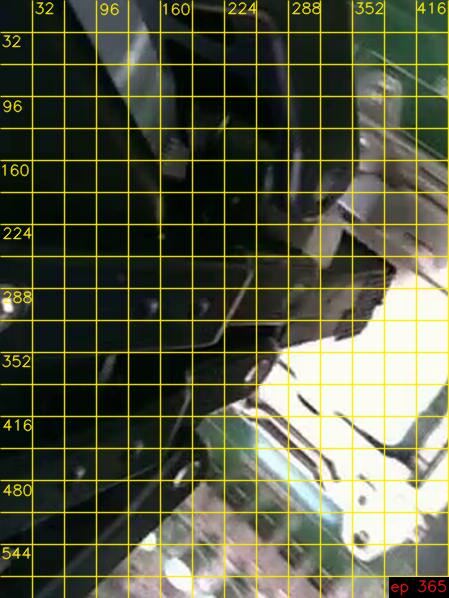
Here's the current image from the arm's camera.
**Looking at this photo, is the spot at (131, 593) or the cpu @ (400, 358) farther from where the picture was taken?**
the spot at (131, 593)

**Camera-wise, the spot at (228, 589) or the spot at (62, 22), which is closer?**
the spot at (62, 22)

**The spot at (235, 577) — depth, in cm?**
about 21.1 centimeters

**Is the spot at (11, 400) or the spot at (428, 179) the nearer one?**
the spot at (11, 400)

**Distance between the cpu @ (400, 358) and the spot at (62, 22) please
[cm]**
about 11.8 centimeters

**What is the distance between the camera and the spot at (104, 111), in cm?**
about 7.6 centimeters

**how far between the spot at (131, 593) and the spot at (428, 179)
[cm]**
about 15.9 centimeters

